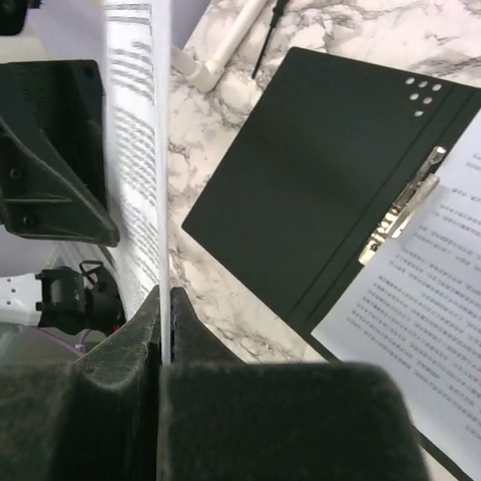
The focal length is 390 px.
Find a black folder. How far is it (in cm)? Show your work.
Pixel: (341, 132)
Endpoints: (255, 294), (389, 68)
Size in the image = √((389 - 255)² + (294 - 68)²) = 263 px
True size ≈ 30.7 cm
Depth = focal length × true size / size in the image = 390 × 30.7 / 263 = 45.5 cm
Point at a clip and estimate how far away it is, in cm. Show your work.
Pixel: (419, 187)
Endpoints: (362, 264), (446, 152)
Size in the image = √((446 - 362)² + (264 - 152)²) = 140 px
True size ≈ 13.6 cm
Depth = focal length × true size / size in the image = 390 × 13.6 / 140 = 37.9 cm
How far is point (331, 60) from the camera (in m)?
0.51
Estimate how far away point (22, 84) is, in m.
0.23
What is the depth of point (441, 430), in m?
0.33
